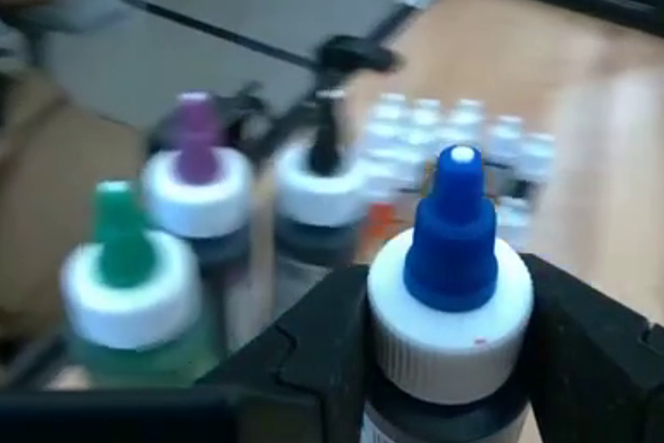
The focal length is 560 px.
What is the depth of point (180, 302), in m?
0.133
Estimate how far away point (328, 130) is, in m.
0.162
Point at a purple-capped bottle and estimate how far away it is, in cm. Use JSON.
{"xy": [199, 176], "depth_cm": 15.4}
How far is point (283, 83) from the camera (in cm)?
188.7
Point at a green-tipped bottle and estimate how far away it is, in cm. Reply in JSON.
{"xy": [140, 340], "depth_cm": 13.0}
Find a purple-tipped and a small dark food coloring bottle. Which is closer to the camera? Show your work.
Purple-tipped: at (199, 123), depth ~ 14.8 cm
Small dark food coloring bottle: at (451, 288), depth ~ 8.3 cm
Depths: 8.3 < 14.8
Closer to the camera: small dark food coloring bottle
